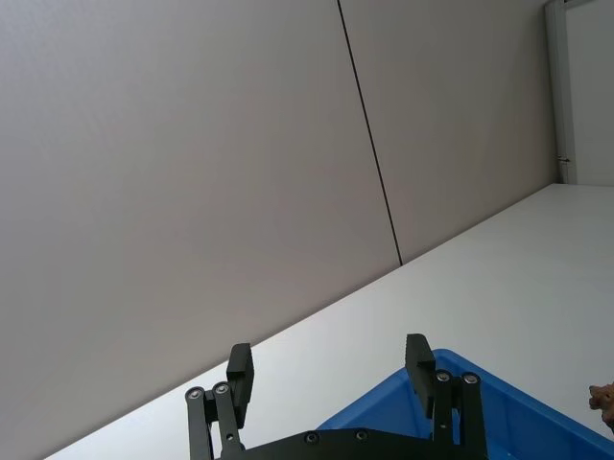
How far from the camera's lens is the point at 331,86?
1.822 ft

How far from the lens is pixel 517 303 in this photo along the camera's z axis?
481 mm

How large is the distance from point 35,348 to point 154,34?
392 millimetres

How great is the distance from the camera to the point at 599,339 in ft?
1.274

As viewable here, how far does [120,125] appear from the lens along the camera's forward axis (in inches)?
17.36

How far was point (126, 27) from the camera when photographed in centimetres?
42.9

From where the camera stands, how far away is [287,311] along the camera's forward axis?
581 mm

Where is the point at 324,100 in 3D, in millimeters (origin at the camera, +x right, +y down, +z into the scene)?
(24, -182, 554)

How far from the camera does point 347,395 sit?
0.418 metres

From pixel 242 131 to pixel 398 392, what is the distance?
367 millimetres

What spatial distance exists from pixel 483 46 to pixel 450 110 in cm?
12.9

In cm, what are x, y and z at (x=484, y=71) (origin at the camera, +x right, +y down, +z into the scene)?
(31.4, -27.4, 67.1)

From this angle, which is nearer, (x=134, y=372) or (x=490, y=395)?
(x=490, y=395)

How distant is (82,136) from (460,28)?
60.0 centimetres

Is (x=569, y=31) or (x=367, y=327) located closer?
(x=367, y=327)

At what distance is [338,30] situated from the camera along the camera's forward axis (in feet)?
1.791

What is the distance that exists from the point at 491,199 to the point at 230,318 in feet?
1.795

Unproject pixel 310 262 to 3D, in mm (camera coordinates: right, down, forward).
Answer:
(3, 58, 585)

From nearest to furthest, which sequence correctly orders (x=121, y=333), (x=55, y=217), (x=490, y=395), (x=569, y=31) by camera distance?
(x=490, y=395), (x=55, y=217), (x=121, y=333), (x=569, y=31)

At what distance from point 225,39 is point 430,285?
452 millimetres

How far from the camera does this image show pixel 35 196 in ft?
1.352

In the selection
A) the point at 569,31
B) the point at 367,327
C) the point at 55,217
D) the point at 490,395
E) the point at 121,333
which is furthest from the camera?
the point at 569,31

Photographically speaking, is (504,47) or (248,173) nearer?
(248,173)
